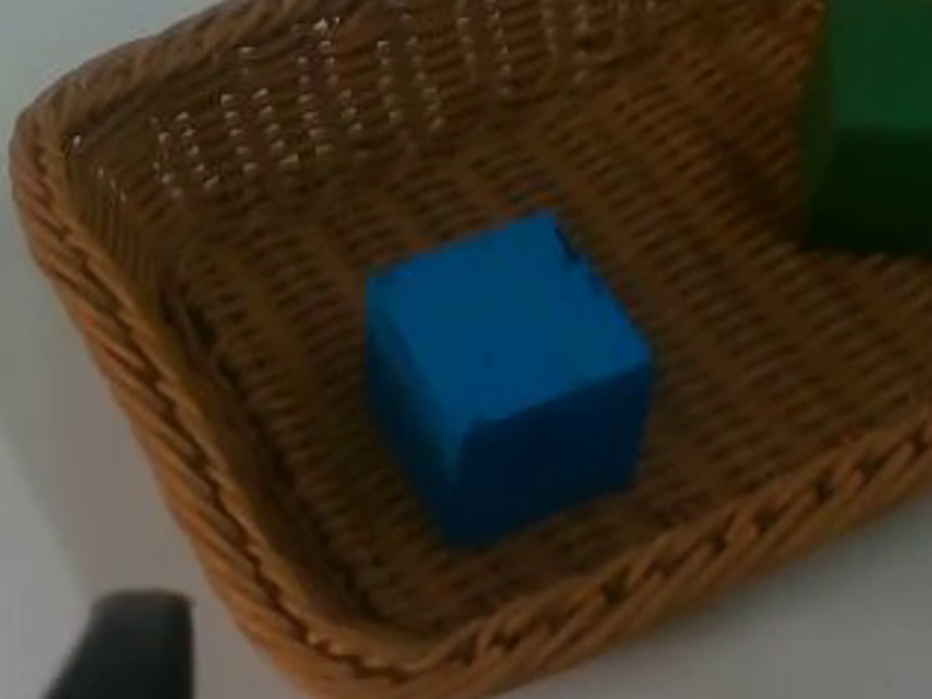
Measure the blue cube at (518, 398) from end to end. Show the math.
Physical size ≈ 6.8 cm
Endpoints: (456, 243), (562, 508)
Size in the image = sqrt((562 - 456)^2 + (508 - 243)^2) = 285 px
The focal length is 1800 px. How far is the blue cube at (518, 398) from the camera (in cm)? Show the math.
Distance from the camera = focal length * physical size / size in the image = 1800 * 6.8 / 285 = 42.9 cm
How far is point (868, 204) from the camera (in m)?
0.461
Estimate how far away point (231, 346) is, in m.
0.468
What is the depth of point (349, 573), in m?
0.425
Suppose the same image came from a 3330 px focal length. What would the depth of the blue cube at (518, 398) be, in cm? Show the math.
Distance from the camera = focal length * physical size / size in the image = 3330 * 6.8 / 285 = 79.5 cm
